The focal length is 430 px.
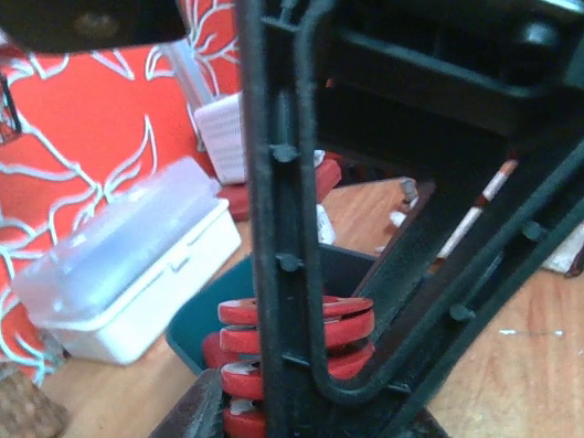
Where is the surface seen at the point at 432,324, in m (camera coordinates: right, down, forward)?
(0.020, 0.015, 0.061)

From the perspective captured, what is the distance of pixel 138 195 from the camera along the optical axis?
56.3cm

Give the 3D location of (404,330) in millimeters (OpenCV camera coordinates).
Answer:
(17, 17, 63)

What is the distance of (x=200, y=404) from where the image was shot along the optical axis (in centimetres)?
7.2

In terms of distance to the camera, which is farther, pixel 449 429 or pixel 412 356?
pixel 449 429

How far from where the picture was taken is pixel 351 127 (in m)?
0.101

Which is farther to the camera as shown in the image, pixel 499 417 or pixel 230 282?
pixel 230 282

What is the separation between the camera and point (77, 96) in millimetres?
664

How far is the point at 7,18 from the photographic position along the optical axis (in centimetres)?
8.4

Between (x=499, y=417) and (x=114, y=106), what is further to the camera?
(x=114, y=106)

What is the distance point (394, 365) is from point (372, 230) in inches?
18.87

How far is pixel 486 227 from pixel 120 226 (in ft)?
1.623

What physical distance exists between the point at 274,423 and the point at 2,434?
16.99 inches

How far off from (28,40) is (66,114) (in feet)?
2.091

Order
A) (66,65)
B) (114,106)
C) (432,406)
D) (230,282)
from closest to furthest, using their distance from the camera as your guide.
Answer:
1. (432,406)
2. (230,282)
3. (66,65)
4. (114,106)

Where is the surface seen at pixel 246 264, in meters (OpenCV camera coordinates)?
(-0.047, 0.048, 0.453)

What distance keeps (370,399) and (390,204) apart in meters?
0.526

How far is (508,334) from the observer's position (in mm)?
313

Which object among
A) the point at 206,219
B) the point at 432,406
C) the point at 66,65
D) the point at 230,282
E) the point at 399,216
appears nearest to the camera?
the point at 432,406

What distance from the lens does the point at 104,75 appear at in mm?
700

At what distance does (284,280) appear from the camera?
0.197 feet

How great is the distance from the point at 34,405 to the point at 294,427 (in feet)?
1.439

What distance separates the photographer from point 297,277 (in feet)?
0.197
